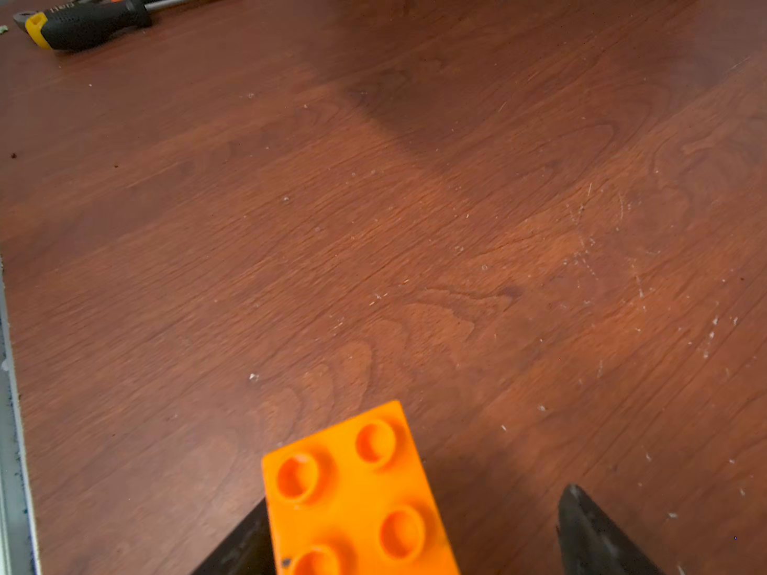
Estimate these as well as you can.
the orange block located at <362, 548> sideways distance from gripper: left by 12 millimeters
